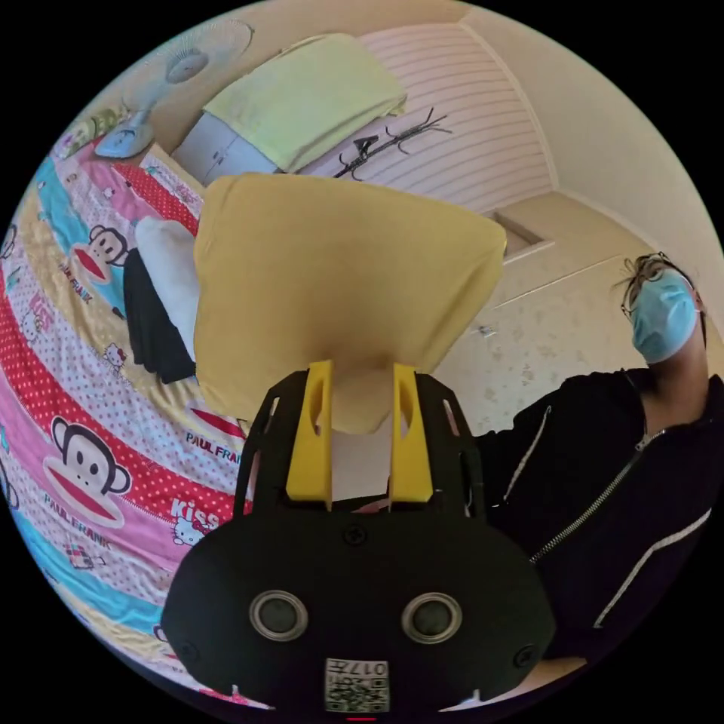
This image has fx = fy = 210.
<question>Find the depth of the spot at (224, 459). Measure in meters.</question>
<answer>Approximately 0.441 meters</answer>
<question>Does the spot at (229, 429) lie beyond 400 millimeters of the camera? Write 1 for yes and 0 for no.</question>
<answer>1</answer>
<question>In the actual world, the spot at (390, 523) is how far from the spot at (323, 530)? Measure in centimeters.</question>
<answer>Approximately 1.8 centimeters</answer>
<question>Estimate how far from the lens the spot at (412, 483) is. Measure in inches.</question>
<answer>Approximately 2.6 inches</answer>
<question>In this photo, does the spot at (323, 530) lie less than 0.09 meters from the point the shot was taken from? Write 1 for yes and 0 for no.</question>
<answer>1</answer>
